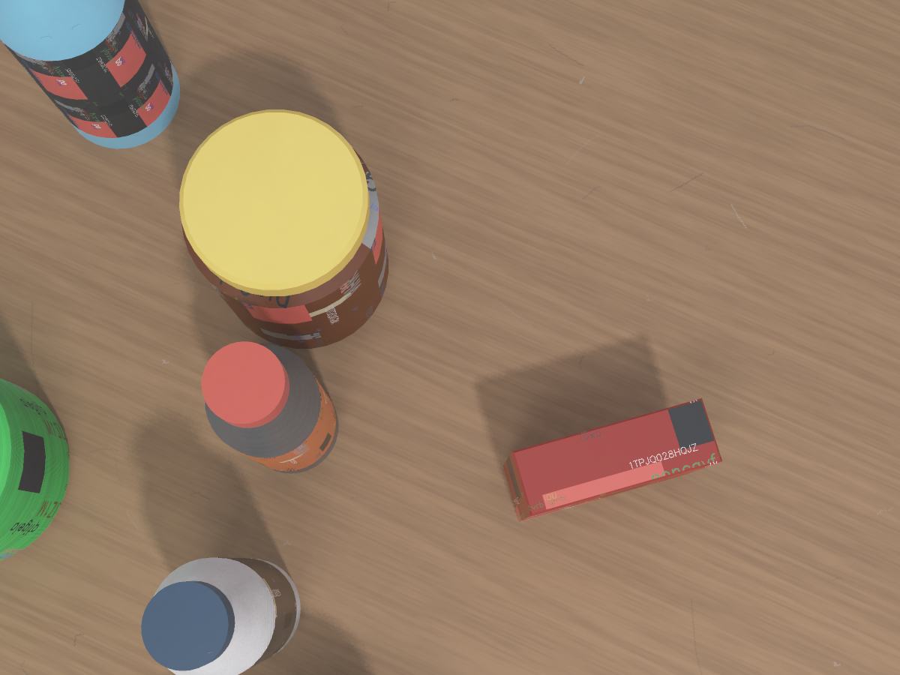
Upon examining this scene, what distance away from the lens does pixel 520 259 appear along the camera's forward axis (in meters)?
0.565

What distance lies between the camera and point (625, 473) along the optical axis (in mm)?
473

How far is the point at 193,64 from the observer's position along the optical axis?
1.913 feet

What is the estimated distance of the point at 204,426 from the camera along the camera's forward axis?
0.548m

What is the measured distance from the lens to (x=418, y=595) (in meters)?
0.533

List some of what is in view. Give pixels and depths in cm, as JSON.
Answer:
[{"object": "box", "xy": [610, 460], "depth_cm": 47.4}, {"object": "bottle", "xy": [220, 616], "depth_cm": 39.6}]

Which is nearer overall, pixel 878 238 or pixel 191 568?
pixel 191 568

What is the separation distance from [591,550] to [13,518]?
0.257 metres

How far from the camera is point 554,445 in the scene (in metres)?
0.475

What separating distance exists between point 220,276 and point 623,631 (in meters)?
0.247

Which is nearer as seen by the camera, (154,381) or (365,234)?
(365,234)

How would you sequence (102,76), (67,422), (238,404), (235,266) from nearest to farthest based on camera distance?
1. (238,404)
2. (235,266)
3. (102,76)
4. (67,422)

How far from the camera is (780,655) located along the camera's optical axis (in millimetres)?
529

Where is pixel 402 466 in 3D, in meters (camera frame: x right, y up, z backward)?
(-0.023, -0.061, -0.545)

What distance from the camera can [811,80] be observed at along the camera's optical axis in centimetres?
58.4

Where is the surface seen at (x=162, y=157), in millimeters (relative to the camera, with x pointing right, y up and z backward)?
(-144, 90, -573)

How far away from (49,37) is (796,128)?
356 millimetres

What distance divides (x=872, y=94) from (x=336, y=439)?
0.321m
